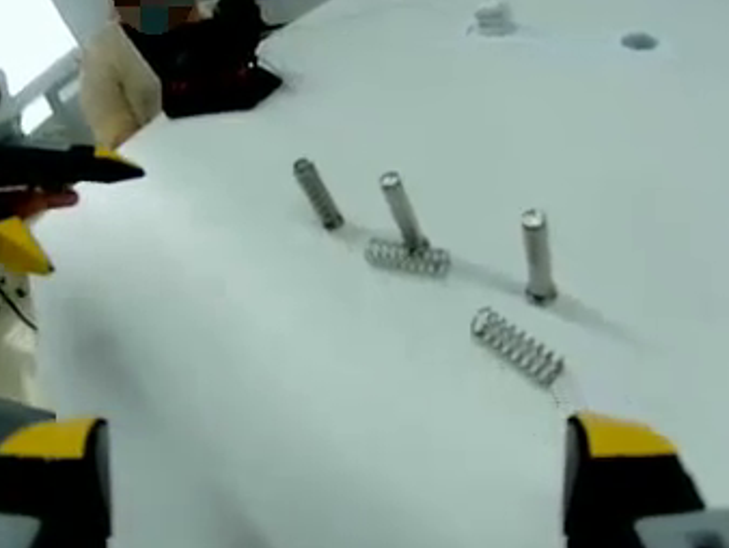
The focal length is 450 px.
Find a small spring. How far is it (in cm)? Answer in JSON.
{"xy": [382, 253], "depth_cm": 28.1}
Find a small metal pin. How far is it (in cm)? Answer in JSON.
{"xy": [305, 171], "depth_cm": 29.7}
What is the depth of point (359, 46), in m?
0.60
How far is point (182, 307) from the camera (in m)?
0.33
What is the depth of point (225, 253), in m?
0.36
